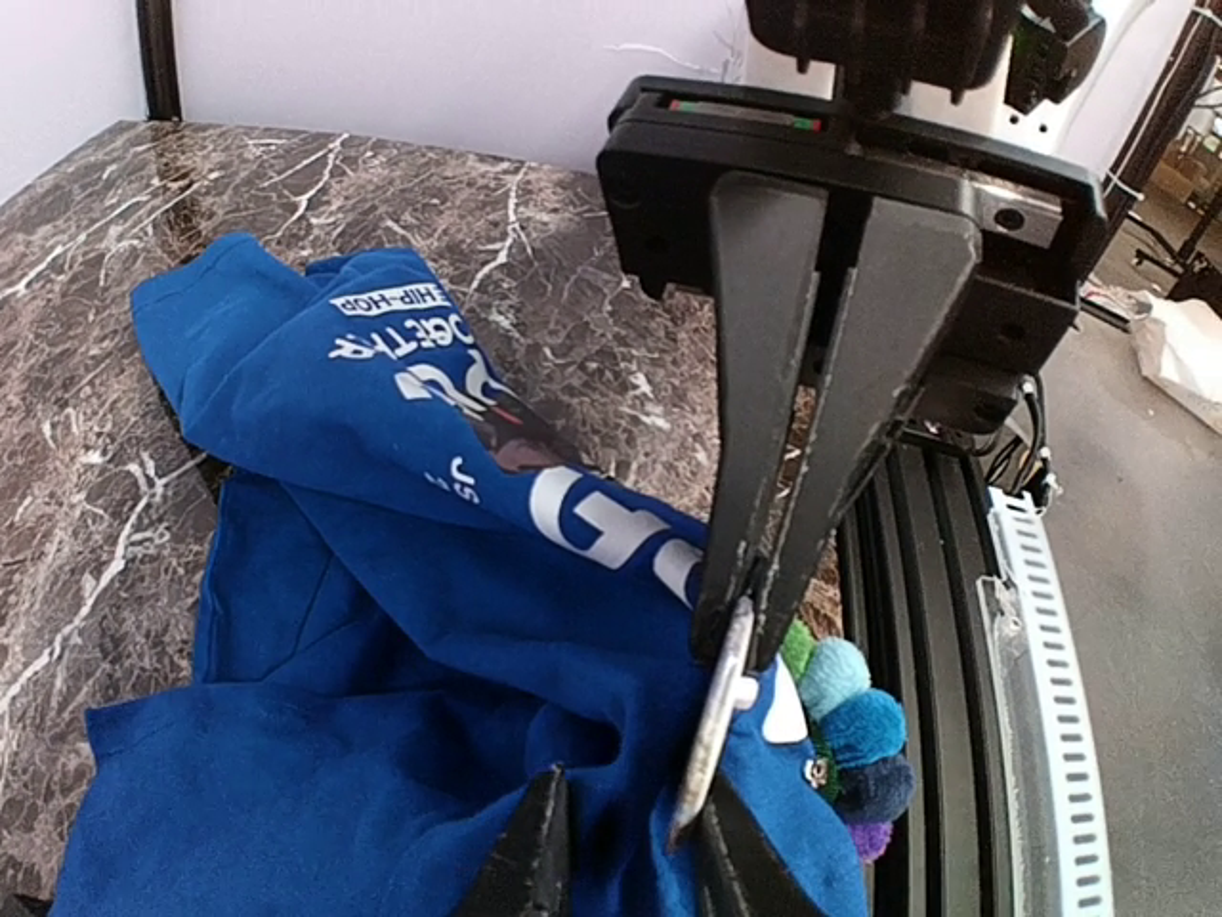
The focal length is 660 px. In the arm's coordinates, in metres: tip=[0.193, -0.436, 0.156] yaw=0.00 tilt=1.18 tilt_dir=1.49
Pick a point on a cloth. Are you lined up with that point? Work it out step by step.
Cloth: at (443, 612)
Where the gripper would land if it went straight down: (546, 886)
Error right in the image ~ -0.040 m
Error up in the image ~ 0.079 m
Image right, in the arm's axes = (cos(yaw), sin(yaw)) = (cos(0.00), sin(0.00)) = (1.000, 0.000)
Image up, in the arm's axes = (-sin(yaw), cos(yaw)) = (0.000, 1.000)
Move = error right * image right + error up * image up = -0.040 * (1.000, 0.000) + 0.079 * (0.000, 1.000) = (-0.040, 0.079) m
New position = tip + move = (0.193, -0.436) + (-0.040, 0.079) = (0.153, -0.357) m
Length of the move = sqrt((-0.040)**2 + 0.079**2) = 0.089 m
Lined up (within 0.02 m)? 0.089 >= 0.02, so no
